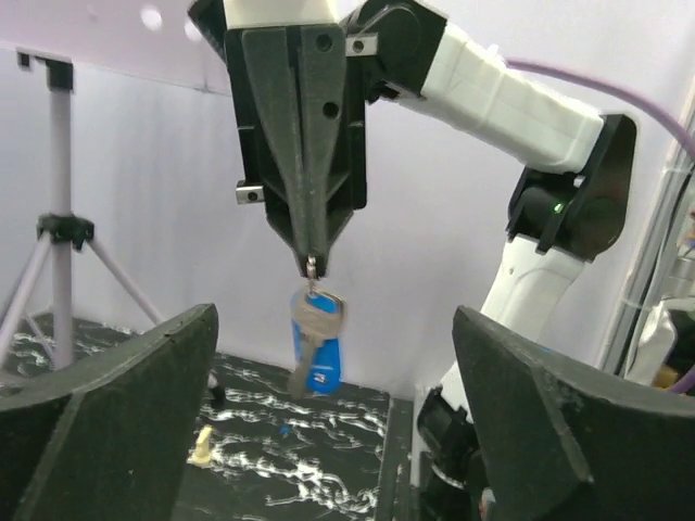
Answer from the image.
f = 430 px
**Distance between end-effector fingertips and the small grey metal key at pixel (319, 326) in m? Digits only.**
0.031

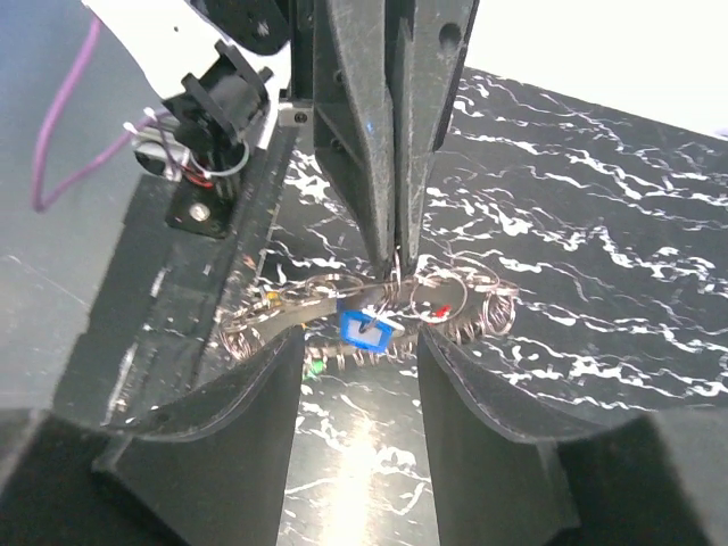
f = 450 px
**Distance between end-effector fingertips and the blue-capped key at pixel (375, 338) in m? Digits only.**
0.015

